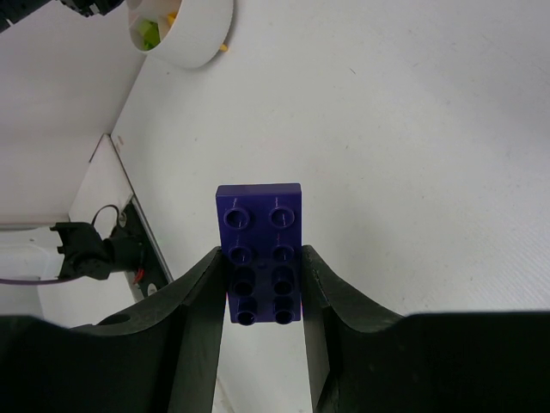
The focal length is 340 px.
Tell me how far into the scene the surface at (33, 292) sits, measured from the camera. (in millimetres) Format: JSON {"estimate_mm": 1025}
Is the separation between the surface at (277, 172) and the camera under 170 mm? Format: JSON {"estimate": false}
What's the as-the-crow-flies distance from the surface at (38, 181) to the surface at (293, 281) (millimetres)? Format: JSON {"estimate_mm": 826}
Guess how far the surface at (423, 126) is from the lens. (in millimetres) Format: JSON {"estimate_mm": 313}
Depth to the surface at (293, 281), please. (in millimetres) Format: JSON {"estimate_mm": 139}
Is the surface at (49, 77) set back farther from the camera than the surface at (339, 133)? Format: JSON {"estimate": true}
